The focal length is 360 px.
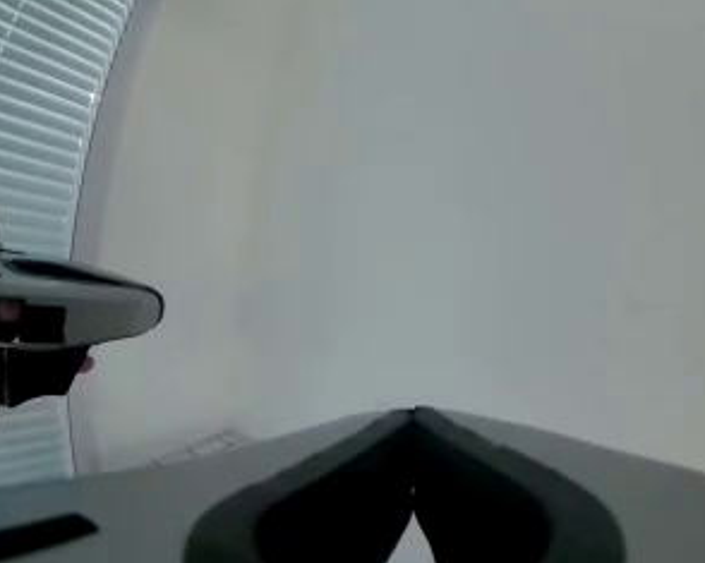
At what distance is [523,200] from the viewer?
0.423 meters

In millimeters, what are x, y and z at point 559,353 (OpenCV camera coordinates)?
(251, 95, 401)

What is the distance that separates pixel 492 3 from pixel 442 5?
86mm

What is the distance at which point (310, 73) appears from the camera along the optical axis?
2.018ft

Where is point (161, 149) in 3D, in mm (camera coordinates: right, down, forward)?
(-306, -198, 530)

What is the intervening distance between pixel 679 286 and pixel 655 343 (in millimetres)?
75

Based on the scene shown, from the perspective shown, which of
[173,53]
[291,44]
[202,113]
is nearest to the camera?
[173,53]

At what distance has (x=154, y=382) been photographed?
0.567 metres

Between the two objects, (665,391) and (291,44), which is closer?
(665,391)

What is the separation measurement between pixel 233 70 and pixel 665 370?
2.705ft

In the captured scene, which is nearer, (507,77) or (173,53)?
(507,77)

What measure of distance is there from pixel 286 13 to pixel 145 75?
1.188 feet

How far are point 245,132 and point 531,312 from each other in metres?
0.589

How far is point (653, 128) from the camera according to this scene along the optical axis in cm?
33.0

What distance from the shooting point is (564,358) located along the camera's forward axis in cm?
39.7

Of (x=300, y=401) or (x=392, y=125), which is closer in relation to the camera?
(x=392, y=125)

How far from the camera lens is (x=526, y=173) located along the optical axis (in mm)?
420

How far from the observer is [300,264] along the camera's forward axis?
0.611m

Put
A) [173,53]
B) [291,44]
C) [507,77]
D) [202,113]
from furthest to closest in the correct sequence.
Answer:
[291,44] → [202,113] → [173,53] → [507,77]

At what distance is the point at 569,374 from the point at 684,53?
1.506ft

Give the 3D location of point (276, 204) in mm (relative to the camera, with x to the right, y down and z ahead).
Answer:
(-137, -135, 643)

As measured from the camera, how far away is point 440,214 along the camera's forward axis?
1.587 ft

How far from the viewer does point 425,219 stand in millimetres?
495
